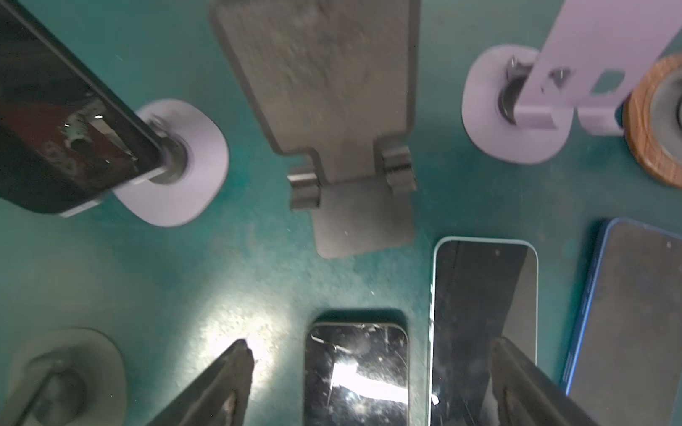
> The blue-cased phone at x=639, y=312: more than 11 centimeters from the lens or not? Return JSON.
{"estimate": true}
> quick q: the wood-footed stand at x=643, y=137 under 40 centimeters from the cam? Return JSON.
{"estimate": true}
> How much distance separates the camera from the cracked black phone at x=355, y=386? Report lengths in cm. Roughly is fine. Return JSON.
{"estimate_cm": 20}
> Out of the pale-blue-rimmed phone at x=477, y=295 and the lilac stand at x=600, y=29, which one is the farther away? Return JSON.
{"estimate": "pale-blue-rimmed phone"}
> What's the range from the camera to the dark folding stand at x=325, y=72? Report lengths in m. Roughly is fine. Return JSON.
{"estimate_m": 0.10}
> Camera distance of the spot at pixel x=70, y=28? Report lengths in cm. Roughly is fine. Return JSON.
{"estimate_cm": 23}
